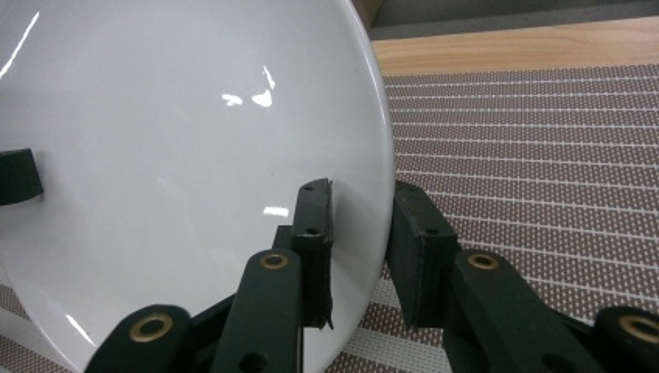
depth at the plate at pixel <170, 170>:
6.0 inches
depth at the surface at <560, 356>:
1.8 inches
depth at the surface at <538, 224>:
5.8 inches
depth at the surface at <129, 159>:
6.3 inches
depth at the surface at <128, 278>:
6.0 inches
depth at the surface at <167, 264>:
5.8 inches
